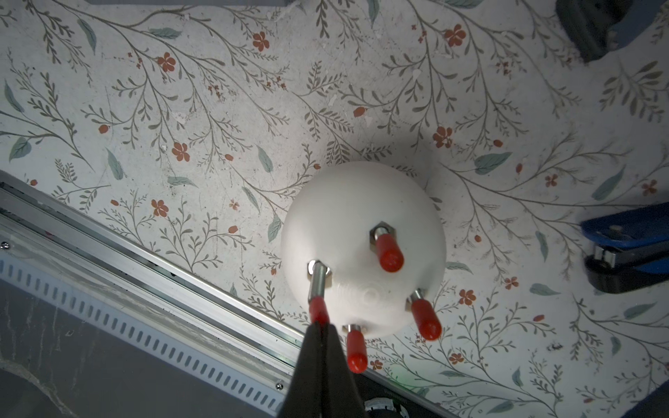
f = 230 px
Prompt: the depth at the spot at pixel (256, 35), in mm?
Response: 201 mm from the camera.

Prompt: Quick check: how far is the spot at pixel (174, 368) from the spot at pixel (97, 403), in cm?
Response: Around 14.1 cm.

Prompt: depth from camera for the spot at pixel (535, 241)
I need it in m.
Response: 0.233 m, roughly.

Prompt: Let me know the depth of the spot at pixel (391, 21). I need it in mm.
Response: 193 mm from the camera.

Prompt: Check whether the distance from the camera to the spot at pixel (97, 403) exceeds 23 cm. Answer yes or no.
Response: yes

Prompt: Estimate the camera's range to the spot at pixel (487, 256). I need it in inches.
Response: The depth is 9.4 in.

